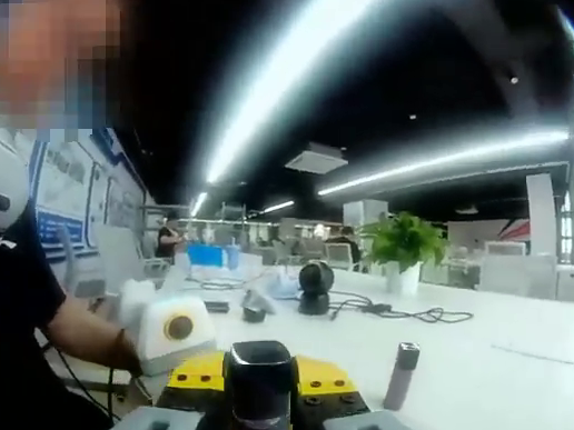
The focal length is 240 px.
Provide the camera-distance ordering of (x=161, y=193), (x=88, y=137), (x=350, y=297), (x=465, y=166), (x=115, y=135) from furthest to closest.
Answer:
(x=161, y=193) → (x=465, y=166) → (x=115, y=135) → (x=88, y=137) → (x=350, y=297)

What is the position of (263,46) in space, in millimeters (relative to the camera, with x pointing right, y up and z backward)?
(-188, 1625, -1808)

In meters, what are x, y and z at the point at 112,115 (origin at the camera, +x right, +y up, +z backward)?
(-2.199, 1.399, -2.237)

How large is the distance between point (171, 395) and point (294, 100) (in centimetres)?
305.6

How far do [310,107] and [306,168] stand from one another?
1738 mm

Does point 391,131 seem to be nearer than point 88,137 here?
No

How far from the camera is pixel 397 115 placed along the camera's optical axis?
2711 mm

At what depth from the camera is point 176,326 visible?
6.33 inches

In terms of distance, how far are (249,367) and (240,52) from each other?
250.5cm

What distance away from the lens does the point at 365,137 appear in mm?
3405

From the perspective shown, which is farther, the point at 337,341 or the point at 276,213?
the point at 276,213

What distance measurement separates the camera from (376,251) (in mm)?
807

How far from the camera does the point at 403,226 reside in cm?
78.1

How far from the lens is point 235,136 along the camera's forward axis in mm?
3463

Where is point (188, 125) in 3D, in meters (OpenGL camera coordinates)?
(-1.448, 1.406, -3.161)

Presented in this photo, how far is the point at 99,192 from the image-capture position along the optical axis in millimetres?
2279

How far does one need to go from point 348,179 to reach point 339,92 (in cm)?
269.4

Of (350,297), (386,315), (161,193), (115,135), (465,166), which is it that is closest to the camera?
(386,315)

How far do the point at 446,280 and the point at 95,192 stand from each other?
16.680ft

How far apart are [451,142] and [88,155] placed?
490.4cm

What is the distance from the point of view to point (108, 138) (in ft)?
7.74

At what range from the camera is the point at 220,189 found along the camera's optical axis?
5.59 metres

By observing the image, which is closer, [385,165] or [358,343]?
[358,343]
